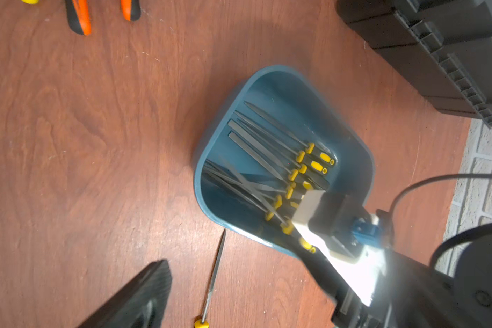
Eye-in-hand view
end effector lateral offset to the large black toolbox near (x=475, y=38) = Right: 0.225 meters.
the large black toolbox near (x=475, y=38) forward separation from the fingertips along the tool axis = 0.226 meters.
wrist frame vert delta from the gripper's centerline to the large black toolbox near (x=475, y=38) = Up: 0.056 meters.
